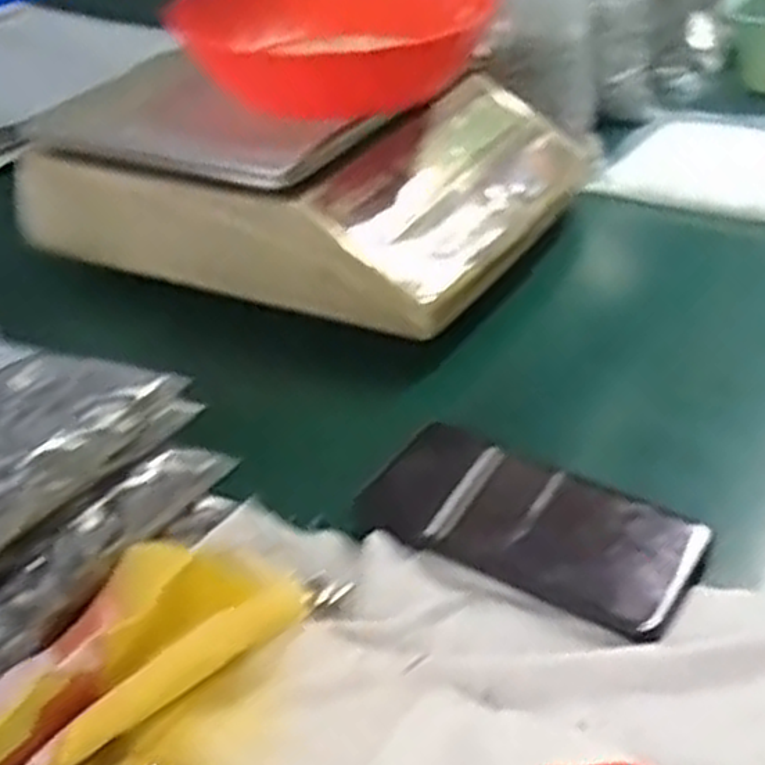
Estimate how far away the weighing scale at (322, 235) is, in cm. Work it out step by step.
Opposite edges: (43, 121), (543, 235)
Real size parallel to the image plane ≈ 37.1 cm
Size in pixels = √((543 - 43)² + (235 - 121)²) = 513 px
Focal length ≈ 1020 px
Depth = focal length × real size / size in pixels = 1020 × 37.1 / 513 = 73.8 cm
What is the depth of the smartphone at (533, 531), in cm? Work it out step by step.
Opposite edges: (387, 463), (689, 589)
Real size parallel to the image plane ≈ 15.5 cm
Size in pixels = √((689 - 387)² + (589 - 463)²) = 327 px
Depth = focal length × real size / size in pixels = 1020 × 15.5 / 327 = 48.3 cm
